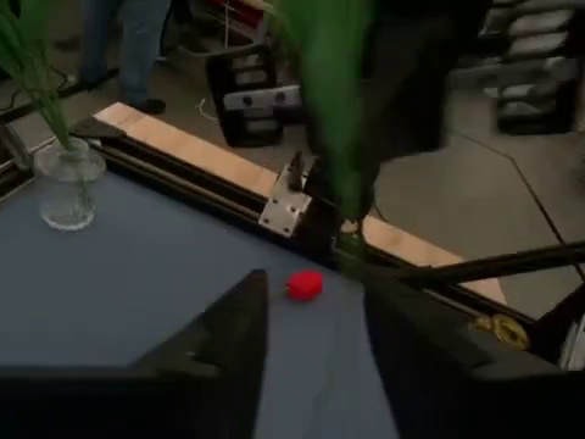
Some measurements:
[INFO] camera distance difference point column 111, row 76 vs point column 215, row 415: 243.2 cm.
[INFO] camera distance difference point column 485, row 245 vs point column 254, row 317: 257.5 cm.
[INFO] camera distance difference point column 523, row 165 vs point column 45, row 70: 407.3 cm.
